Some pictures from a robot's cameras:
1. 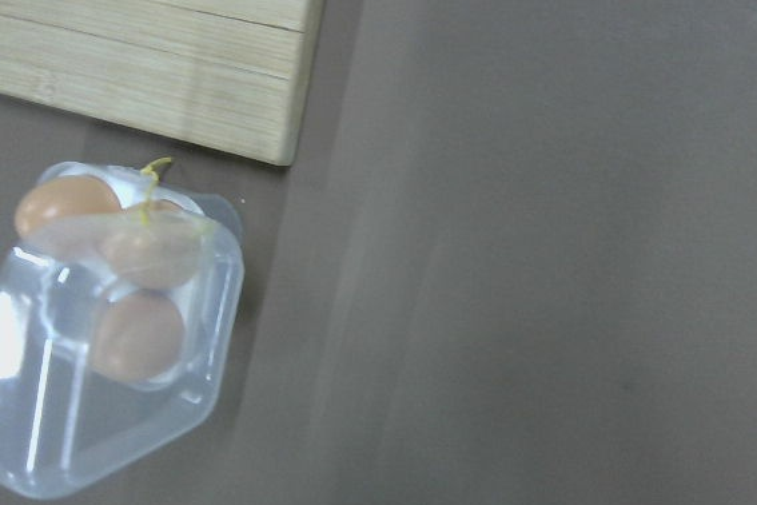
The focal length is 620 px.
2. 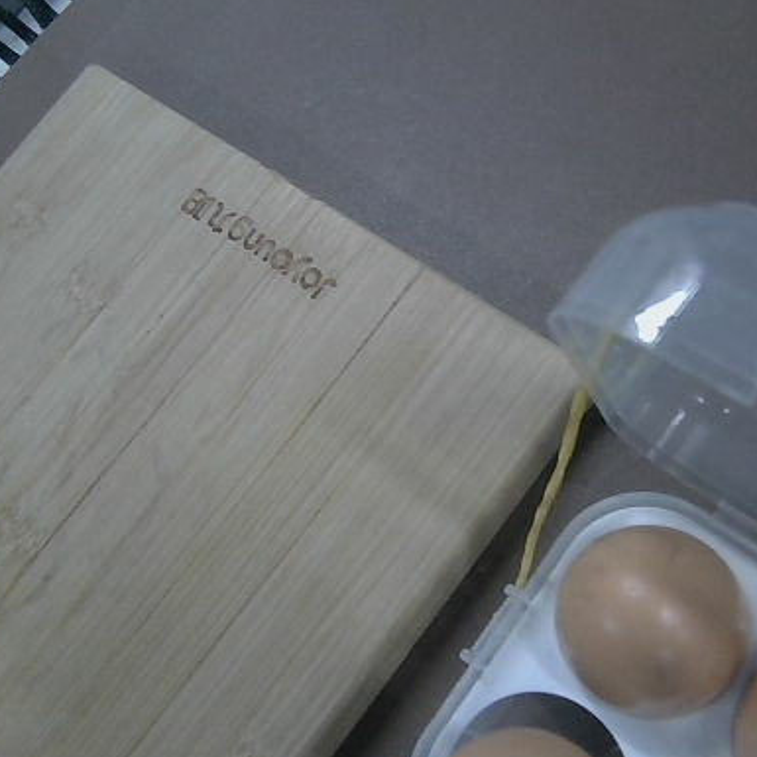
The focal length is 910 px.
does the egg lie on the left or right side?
right
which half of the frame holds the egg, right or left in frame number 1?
left
